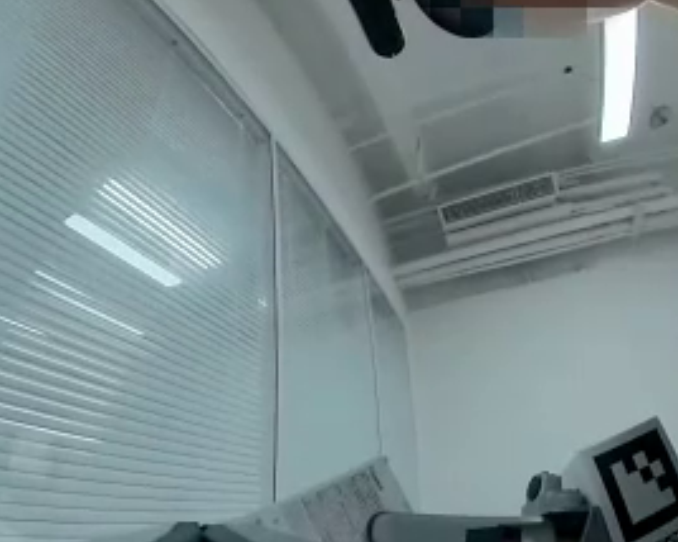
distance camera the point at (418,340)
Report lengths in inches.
133.3 in

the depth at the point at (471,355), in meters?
3.196 m

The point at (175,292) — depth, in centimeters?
75.0 cm

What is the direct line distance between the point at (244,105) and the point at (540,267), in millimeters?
2968 mm

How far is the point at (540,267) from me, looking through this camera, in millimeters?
3449 mm

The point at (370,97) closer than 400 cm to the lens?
yes

